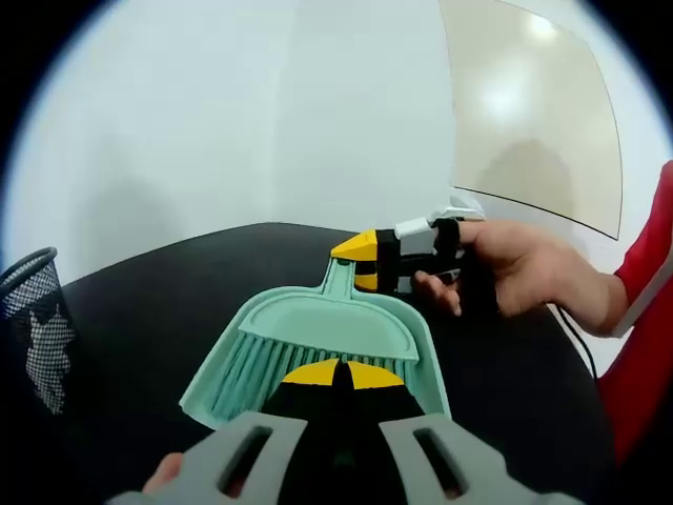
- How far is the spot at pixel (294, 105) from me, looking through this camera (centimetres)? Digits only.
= 53.2
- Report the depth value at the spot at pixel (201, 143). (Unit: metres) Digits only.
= 0.392
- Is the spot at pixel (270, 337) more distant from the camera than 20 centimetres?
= No.
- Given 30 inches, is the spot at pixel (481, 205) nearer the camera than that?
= Yes.
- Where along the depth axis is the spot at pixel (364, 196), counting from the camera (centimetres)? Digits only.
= 54.1
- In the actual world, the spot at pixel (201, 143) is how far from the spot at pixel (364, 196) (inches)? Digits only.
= 17.0
